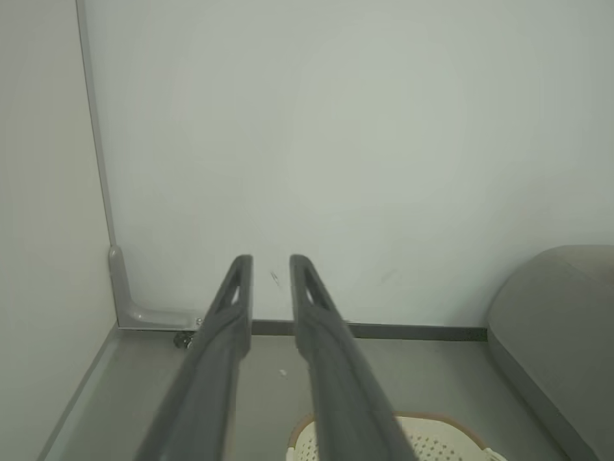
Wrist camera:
Does the point at [204, 241] lie beyond 51 centimeters of the camera? Write 1 for yes and 0 for no.
Answer: 1
Can you see whether the point at [86, 372] or the point at [75, 22] is farther from the camera?
Answer: The point at [86, 372].
please estimate depth for the point at [118, 303]
Answer: Approximately 62.9 centimeters.
how far away is the point at [156, 54] from the camera in this shot
Answer: Approximately 48.3 centimeters.
From this vantage point, how far off is the point at [183, 71]?
Answer: Approximately 50.0 centimeters.
